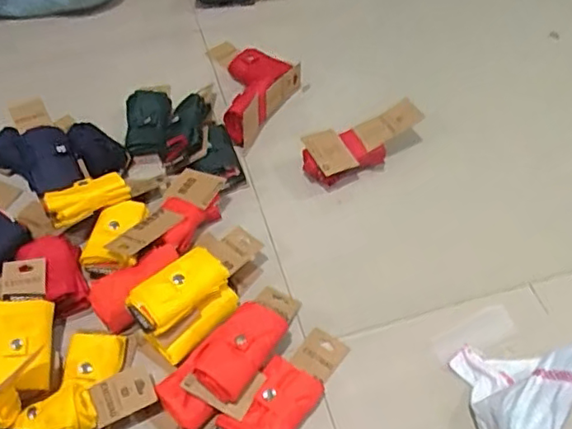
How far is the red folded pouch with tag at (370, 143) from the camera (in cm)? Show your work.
Endpoints: (302, 164), (423, 117)
Real span ≈ 17.1 cm
Span in pixels = √((423 - 302)² + (164 - 117)²) = 130 px
Focal length ≈ 580 px
Depth = focal length × real span / span in pixels = 580 × 17.1 / 130 = 76.3 cm
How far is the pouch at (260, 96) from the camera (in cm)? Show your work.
Endpoints: (248, 47), (247, 148)
Real span ≈ 14.7 cm
Span in pixels = √((248 - 247)² + (148 - 47)²) = 101 px
Depth = focal length × real span / span in pixels = 580 × 14.7 / 101 = 84.4 cm
